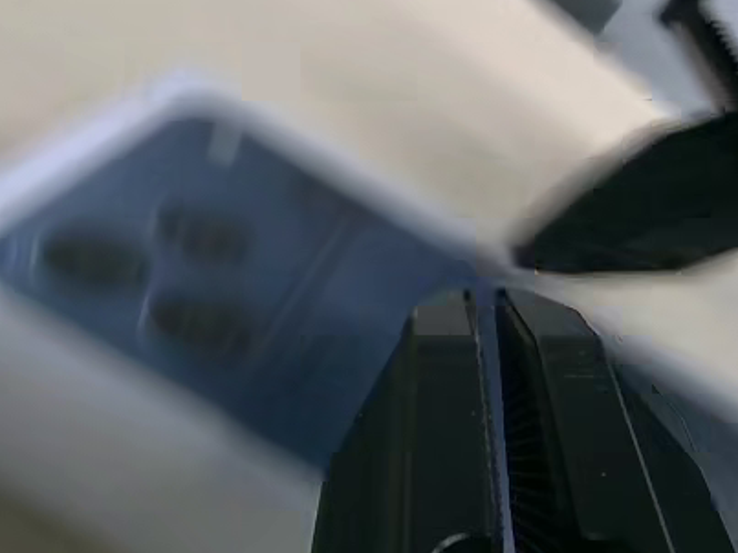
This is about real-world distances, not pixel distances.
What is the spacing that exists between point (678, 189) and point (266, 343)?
0.09 metres

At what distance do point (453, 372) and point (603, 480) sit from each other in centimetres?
1.8

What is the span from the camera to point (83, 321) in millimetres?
120

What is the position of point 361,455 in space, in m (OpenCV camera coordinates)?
(-0.001, 0.016, 0.066)

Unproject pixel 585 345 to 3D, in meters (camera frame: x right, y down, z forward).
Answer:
(0.023, 0.008, 0.077)

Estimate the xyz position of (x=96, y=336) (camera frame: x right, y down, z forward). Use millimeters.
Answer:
(-44, 10, 120)

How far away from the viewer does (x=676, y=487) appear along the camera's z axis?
0.06 m

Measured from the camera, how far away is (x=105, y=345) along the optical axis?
119mm

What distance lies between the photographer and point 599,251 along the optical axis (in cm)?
14.7

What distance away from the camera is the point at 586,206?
150 mm

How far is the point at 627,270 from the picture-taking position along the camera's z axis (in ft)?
0.49

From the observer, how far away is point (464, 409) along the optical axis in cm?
6.8

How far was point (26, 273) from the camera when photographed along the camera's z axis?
0.12 meters

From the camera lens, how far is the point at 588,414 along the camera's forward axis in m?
0.07
